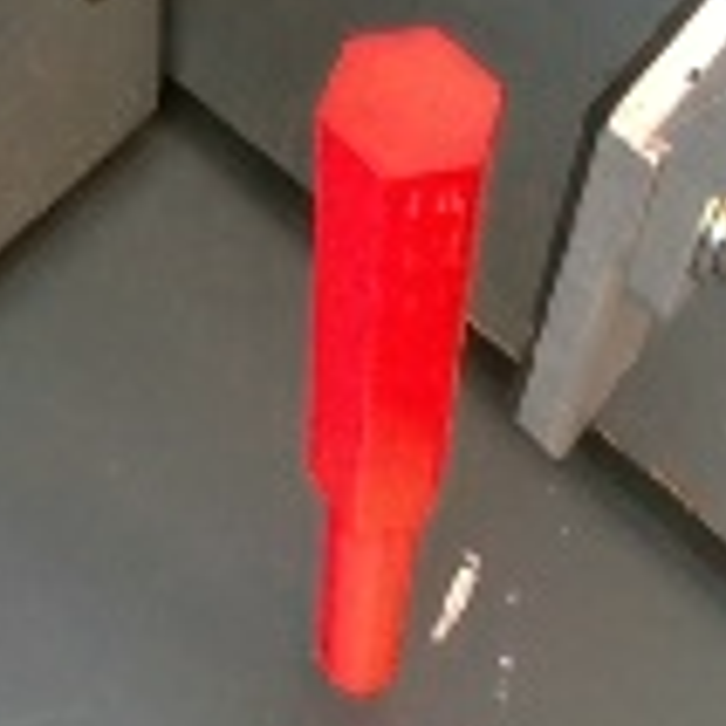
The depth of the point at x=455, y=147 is 0.128 m.
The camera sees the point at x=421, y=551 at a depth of 0.219 m.
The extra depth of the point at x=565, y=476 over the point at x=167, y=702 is 0.032 m.
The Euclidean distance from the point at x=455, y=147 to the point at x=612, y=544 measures 0.113 m.
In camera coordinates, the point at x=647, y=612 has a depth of 0.215 m.
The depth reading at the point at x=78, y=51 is 0.254 m.
